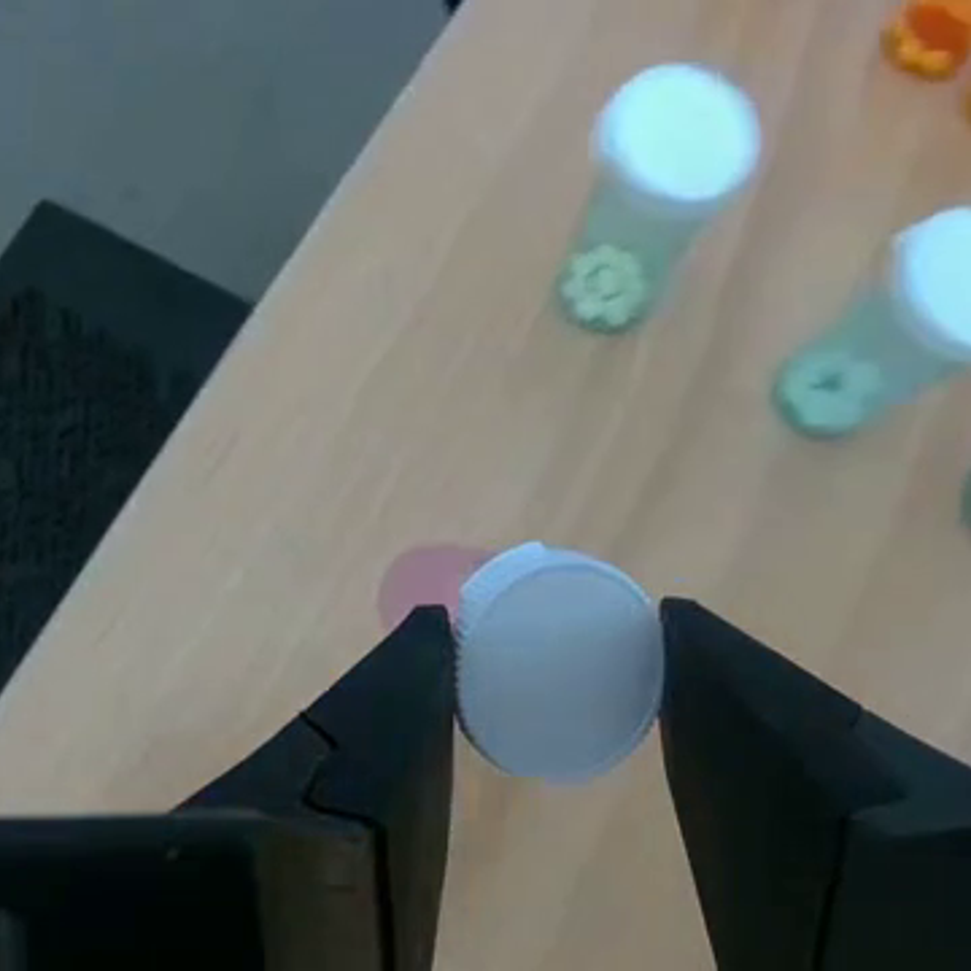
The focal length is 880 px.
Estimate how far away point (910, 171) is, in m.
0.218
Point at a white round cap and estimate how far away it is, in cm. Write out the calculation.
Position in the image: (678, 125)
Opposite edges: (617, 92), (745, 178)
Size in the image = √((745 - 617)² + (178 - 92)²) = 154 px
Real size ≈ 2.6 cm
Depth = focal length · real size / size in the image = 880 · 2.6 / 154 = 14.9 cm
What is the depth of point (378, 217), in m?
0.202
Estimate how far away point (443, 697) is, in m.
0.091
